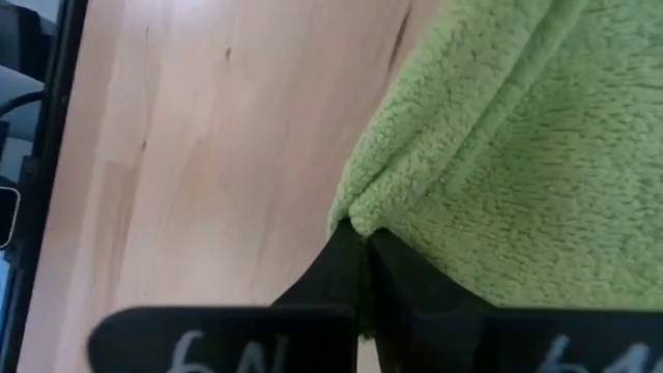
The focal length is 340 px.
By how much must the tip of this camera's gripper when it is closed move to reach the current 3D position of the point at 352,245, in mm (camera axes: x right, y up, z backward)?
(-5, 4, 22)

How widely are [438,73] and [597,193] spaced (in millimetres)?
58

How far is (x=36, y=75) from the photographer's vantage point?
234mm

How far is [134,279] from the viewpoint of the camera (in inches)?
7.38

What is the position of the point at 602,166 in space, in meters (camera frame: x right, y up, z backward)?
(0.078, 0.006, -0.096)

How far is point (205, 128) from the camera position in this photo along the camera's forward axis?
170 millimetres

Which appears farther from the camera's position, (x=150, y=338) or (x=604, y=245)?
(x=604, y=245)

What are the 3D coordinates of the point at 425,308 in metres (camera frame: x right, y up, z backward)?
(0.016, -0.021, -0.058)

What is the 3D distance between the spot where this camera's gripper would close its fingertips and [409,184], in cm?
2.5

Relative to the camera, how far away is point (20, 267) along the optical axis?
234 millimetres

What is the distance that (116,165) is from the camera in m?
0.20

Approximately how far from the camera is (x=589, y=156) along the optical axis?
0.319 ft

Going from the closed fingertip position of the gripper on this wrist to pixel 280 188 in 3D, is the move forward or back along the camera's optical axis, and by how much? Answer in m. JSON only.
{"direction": "forward", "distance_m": 0.038}

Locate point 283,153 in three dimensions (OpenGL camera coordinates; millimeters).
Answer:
(-21, 14, -147)

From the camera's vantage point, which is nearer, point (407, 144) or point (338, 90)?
point (407, 144)

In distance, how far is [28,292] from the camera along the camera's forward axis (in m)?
0.24

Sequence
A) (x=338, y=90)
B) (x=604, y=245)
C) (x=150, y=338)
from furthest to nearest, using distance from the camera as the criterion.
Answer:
(x=338, y=90)
(x=604, y=245)
(x=150, y=338)

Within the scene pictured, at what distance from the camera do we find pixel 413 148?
0.11 metres

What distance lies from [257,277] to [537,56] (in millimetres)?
133

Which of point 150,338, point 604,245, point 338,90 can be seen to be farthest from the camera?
point 338,90

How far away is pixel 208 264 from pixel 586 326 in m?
0.15

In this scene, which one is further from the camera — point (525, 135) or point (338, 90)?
point (338, 90)

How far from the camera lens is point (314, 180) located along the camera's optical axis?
0.14 metres

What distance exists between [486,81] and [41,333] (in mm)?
304

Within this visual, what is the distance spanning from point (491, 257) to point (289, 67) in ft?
0.36

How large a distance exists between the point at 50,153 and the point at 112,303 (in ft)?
0.39

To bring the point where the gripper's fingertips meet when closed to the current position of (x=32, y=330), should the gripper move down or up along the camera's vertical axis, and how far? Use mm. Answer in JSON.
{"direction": "down", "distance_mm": 81}
